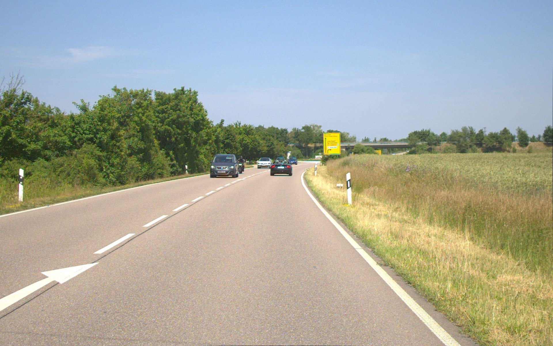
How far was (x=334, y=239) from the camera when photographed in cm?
1805

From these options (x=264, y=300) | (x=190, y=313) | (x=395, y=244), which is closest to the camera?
(x=190, y=313)

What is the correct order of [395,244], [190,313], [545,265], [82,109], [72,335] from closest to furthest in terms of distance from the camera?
[72,335] < [190,313] < [545,265] < [395,244] < [82,109]

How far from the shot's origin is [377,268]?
13.4m

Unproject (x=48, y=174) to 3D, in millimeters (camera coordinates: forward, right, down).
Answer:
(44416, -10159, 213)

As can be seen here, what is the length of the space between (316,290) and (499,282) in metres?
2.46

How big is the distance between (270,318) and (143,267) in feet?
14.8

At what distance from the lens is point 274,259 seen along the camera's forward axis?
1444 centimetres

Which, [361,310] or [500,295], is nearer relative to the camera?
[361,310]

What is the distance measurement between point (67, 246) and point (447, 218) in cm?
1038

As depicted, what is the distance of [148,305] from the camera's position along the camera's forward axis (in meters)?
9.94

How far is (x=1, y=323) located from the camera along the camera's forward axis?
345 inches

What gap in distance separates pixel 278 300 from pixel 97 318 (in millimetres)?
2074

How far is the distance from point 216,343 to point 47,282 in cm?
415

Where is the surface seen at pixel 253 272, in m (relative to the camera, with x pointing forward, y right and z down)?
(12.84, -0.28, 1.33)

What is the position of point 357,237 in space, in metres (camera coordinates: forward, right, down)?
(18.67, 1.58, 1.28)

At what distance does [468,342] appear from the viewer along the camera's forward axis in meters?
8.22

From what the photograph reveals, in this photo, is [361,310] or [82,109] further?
[82,109]

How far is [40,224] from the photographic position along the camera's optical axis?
21.0 meters

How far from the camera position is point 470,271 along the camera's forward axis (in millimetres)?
12820

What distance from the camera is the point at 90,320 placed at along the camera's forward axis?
29.6 ft

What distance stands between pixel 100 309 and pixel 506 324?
3.89 metres

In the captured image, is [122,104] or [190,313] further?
[122,104]
